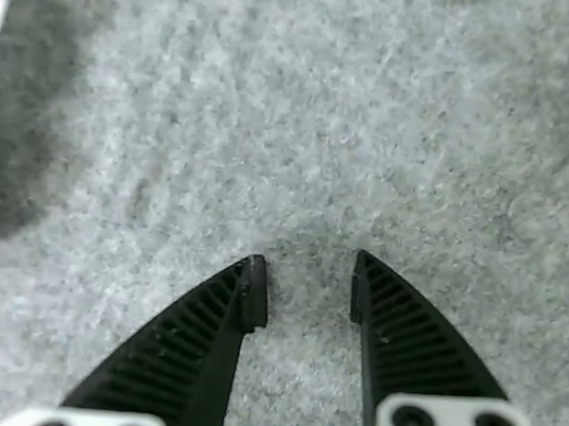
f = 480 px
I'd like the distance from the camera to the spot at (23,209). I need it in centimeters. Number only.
12.1
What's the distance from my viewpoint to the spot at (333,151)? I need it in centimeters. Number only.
11.7
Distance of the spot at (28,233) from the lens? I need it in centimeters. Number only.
12.3
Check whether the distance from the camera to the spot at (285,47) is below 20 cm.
yep
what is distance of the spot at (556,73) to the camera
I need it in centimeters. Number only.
11.3
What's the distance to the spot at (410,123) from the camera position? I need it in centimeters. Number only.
11.6
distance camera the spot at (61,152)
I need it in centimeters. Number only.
11.7
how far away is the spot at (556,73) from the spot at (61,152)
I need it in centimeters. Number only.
12.0
